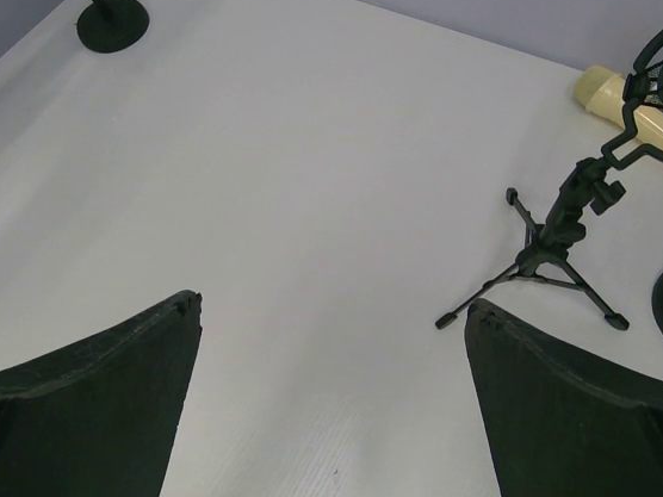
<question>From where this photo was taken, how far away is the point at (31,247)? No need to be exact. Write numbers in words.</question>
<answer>Five hundred seventy-five millimetres</answer>
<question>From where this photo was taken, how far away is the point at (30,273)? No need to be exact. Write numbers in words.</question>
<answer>Five hundred fifty-nine millimetres</answer>
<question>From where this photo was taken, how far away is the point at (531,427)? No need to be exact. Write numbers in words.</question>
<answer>Ninety-seven millimetres</answer>
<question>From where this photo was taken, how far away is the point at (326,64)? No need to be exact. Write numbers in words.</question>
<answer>Six hundred forty-three millimetres</answer>
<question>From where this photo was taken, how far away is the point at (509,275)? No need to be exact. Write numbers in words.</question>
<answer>Four hundred sixty-nine millimetres</answer>
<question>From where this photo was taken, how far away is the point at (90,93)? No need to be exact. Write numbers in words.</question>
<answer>Six hundred seventy-nine millimetres</answer>
